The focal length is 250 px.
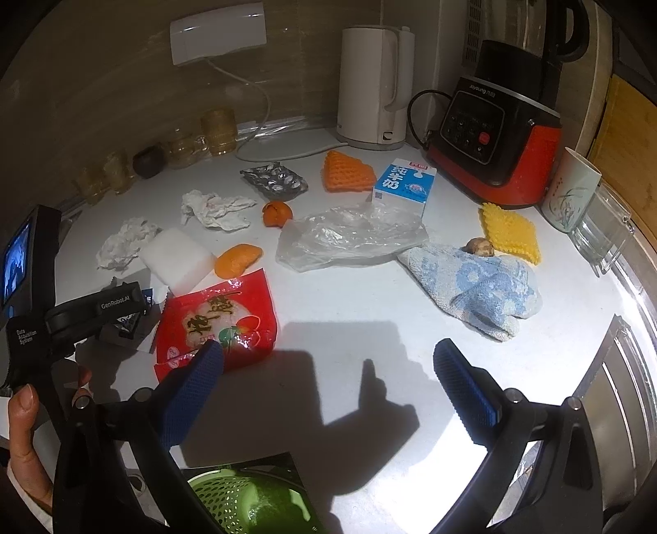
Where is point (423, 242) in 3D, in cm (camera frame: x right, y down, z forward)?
(9.7, -2.8, 24.5)

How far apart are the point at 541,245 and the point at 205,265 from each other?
0.453 m

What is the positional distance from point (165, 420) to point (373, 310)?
0.613 ft

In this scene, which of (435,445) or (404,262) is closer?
(435,445)

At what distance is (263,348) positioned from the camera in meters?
0.187

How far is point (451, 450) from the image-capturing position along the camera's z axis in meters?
0.136

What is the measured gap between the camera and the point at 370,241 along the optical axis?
0.771 feet

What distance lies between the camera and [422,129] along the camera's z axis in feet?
1.457

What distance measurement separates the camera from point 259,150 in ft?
1.503

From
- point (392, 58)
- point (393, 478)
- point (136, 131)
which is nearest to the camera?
point (393, 478)

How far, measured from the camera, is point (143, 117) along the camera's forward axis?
36.5 cm

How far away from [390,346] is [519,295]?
13.4cm

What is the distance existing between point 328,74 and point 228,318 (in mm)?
566

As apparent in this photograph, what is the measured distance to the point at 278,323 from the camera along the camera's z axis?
0.212m

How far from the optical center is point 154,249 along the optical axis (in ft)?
0.820

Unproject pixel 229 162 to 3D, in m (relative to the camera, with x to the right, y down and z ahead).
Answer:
(-0.189, -0.206, 0.429)

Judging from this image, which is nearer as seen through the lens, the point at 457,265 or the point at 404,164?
the point at 457,265

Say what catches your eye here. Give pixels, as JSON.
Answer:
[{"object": "basket", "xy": [246, 497]}]
